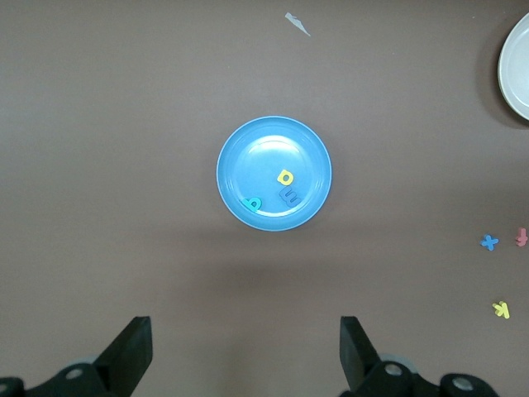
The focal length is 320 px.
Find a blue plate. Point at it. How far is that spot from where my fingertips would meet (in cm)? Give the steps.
Where the fingertips would meet: at (246, 323), depth ≈ 16.4 cm
Blue plate: at (264, 153), depth ≈ 56.2 cm
Ahead = object depth − fingertip depth = 56.2 − 16.4 = 39.8 cm
Right of the fingertips ≈ 0.7 cm
Down from the fingertips ≈ -14.8 cm
Total distance = √(ahead² + right² + down²) = √(39.8² + 0.7² + (-14.8)²) = 42.5 cm
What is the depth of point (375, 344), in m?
0.61
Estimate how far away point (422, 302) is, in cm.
59.9
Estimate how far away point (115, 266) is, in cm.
60.0
